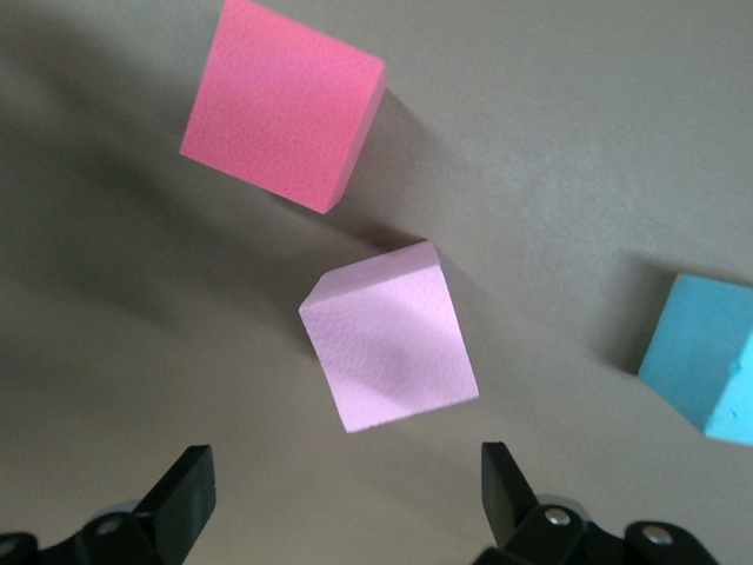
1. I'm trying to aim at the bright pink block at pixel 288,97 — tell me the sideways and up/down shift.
left by 0.8 in, up by 4.9 in
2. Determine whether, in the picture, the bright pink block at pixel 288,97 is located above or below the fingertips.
above
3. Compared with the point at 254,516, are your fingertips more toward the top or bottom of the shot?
top
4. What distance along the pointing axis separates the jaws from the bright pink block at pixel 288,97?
0.5 in
